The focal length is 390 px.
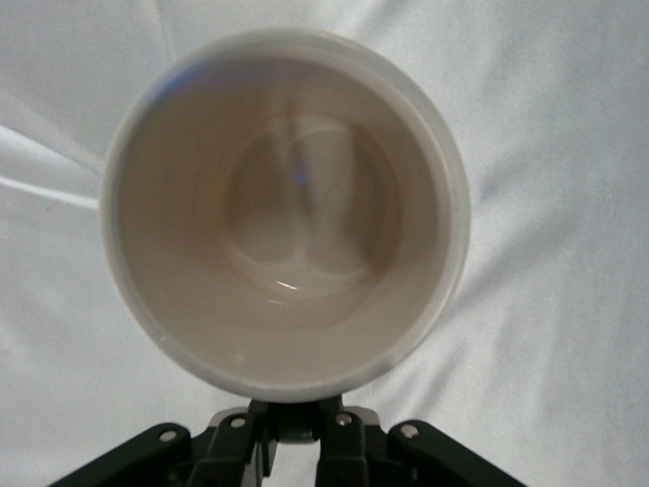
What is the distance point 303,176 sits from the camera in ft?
0.574

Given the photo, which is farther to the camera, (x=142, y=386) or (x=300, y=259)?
(x=142, y=386)

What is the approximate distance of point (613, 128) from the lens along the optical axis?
0.206 metres

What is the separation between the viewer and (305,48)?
114mm

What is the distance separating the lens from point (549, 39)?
0.660 feet

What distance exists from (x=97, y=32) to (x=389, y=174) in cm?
16.3

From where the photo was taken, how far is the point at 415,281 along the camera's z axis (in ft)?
0.481

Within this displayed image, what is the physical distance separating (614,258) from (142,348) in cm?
25.9

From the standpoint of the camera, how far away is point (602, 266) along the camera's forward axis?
21.2 cm

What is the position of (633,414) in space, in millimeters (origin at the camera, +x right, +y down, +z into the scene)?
(172, 95, 219)

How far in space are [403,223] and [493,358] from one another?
10.0 centimetres

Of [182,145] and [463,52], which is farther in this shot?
[463,52]

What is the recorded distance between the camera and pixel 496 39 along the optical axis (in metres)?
0.200

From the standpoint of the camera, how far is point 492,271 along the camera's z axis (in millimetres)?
210

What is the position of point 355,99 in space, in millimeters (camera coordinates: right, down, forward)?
(11, -55, 149)

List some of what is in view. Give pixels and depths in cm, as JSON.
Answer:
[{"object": "cloth", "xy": [568, 304], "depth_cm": 21.3}]

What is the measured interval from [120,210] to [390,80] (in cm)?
12.2

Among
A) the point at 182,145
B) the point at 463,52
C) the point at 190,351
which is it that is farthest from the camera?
the point at 463,52
